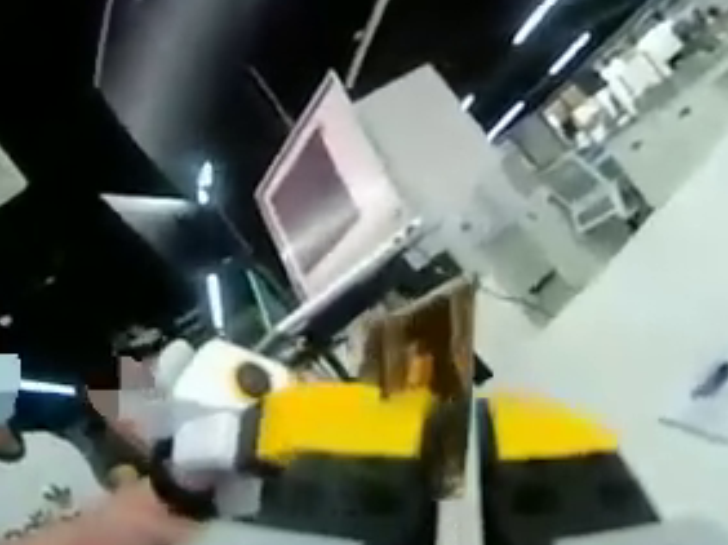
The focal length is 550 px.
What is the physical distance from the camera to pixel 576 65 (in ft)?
15.341

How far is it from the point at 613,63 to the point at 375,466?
5284mm

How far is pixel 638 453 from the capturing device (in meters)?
0.229

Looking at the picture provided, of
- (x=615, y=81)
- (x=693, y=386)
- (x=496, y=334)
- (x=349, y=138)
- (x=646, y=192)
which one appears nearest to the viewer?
(x=693, y=386)

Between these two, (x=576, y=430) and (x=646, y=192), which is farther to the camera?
(x=646, y=192)

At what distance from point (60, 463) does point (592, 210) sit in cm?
320.7

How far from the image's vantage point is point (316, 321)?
61.0 centimetres

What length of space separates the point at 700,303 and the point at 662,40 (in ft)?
16.336

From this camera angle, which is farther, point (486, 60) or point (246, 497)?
point (486, 60)

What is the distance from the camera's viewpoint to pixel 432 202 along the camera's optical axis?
15.017 ft

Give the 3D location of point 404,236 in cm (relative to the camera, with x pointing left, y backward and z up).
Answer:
(-4.9, -66.0, 4.4)

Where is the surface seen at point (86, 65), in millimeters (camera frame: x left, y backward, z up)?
(1584, -2579, 1040)

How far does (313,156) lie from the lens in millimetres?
809

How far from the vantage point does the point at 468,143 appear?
15.387 feet

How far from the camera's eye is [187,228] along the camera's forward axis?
5.298ft

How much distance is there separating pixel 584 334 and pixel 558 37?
512.8 cm

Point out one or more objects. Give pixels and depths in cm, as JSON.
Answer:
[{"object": "monitor", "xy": [313, 184], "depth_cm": 82.7}]

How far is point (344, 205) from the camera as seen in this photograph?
777mm
